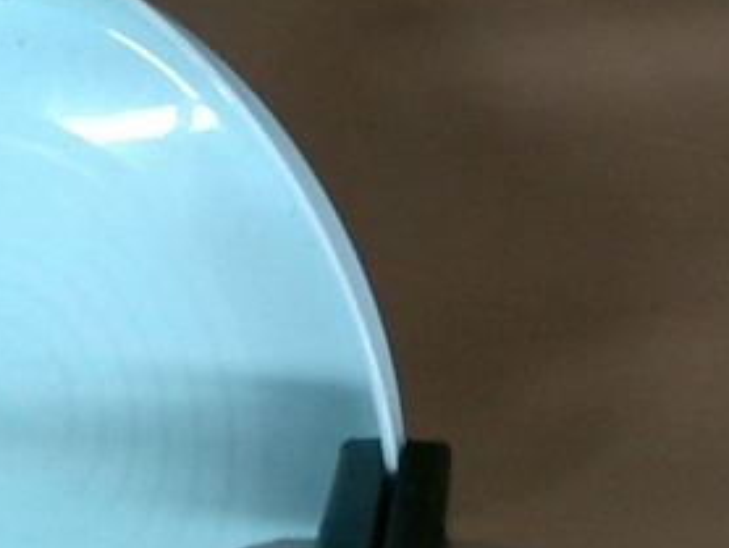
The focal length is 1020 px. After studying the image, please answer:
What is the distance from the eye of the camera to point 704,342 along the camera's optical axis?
0.281 meters

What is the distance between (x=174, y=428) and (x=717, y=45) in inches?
6.26

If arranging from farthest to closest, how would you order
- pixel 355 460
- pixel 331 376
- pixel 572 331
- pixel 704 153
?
pixel 572 331 → pixel 704 153 → pixel 331 376 → pixel 355 460

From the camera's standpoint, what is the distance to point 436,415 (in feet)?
1.007

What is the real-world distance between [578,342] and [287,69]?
11.2cm

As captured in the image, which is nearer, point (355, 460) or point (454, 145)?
point (355, 460)

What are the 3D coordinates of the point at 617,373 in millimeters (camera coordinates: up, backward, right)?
(-28, -291, 72)

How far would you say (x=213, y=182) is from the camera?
0.182 m

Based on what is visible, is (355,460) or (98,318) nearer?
(355,460)

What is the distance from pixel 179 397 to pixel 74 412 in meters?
0.025

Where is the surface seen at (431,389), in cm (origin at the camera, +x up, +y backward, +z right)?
(-3.3, -30.4, 2.0)

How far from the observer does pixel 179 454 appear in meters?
0.203

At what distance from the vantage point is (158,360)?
0.198 metres

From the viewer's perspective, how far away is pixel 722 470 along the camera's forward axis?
11.66 inches

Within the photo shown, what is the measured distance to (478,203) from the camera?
27.8 centimetres

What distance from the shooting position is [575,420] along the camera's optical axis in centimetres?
29.9

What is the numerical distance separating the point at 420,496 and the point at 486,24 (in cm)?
15.0

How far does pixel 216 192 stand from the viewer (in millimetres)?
182

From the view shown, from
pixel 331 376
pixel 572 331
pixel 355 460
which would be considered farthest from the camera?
pixel 572 331

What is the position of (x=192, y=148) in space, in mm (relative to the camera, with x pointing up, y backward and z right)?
(22, -181, -30)

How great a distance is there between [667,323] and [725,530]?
0.070 metres

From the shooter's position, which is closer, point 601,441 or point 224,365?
point 224,365

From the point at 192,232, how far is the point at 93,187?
21 mm
